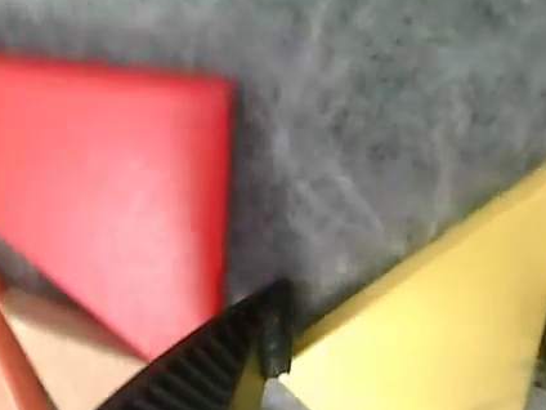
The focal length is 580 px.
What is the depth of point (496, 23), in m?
0.089
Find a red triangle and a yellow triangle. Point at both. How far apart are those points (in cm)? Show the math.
Red triangle: pixel (97, 187), depth ≈ 9.7 cm
Yellow triangle: pixel (469, 290), depth ≈ 10.4 cm
Gap in the image plane ≈ 6.6 cm
Depth gap = 10.4 - 9.7 = 0.7 cm
Total distance = sqrt(gap in the image plane^2 + depth gap^2) = sqrt(6.6^2 + 0.7^2) = 6.6 cm
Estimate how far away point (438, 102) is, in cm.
9.5
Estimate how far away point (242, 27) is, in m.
0.092
